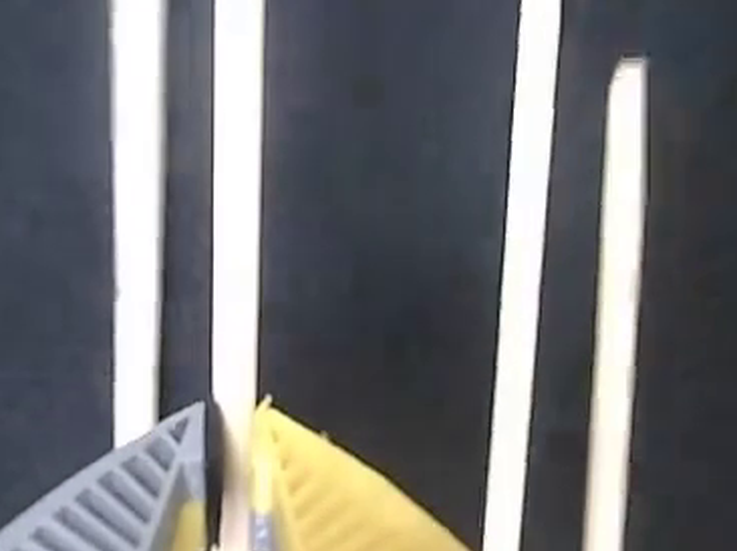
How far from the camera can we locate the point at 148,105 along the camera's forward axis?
0.478 ft

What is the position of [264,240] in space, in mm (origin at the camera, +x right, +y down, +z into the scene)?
(-17, -6, 152)

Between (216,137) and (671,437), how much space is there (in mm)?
93

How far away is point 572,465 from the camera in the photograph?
16.4 centimetres

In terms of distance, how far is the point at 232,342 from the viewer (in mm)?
154

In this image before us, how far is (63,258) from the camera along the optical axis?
14.9cm

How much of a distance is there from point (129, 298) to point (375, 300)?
1.64 inches

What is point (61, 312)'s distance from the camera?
0.493ft

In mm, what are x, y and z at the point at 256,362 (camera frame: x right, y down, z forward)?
(-19, 15, 155)

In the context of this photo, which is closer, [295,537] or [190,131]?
[295,537]

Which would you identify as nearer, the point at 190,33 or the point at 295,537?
the point at 295,537

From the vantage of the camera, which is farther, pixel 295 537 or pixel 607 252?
pixel 607 252

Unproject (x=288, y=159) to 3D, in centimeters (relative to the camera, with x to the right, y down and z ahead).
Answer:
(-1.3, -1.9, 15.0)

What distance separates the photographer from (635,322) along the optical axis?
160 millimetres

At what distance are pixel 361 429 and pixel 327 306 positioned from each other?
0.023m

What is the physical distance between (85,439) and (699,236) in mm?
109

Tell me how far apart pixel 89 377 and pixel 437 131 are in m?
0.072

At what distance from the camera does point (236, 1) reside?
144 millimetres

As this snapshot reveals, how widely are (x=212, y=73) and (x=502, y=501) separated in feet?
0.291

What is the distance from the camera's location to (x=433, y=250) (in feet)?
0.507

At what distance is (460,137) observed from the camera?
15.2 cm
